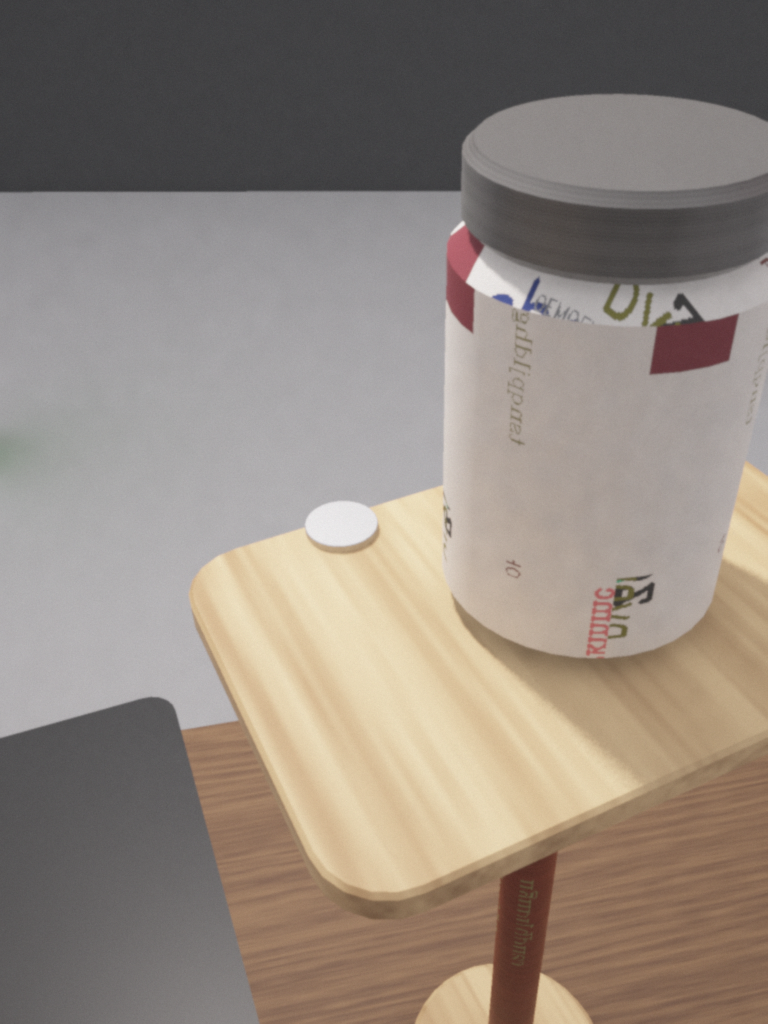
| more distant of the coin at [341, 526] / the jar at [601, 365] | the coin |
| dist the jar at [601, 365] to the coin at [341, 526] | 10 cm |
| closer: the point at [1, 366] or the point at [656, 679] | the point at [656, 679] |
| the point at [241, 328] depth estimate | 263 cm |
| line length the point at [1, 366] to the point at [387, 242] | 122 cm |
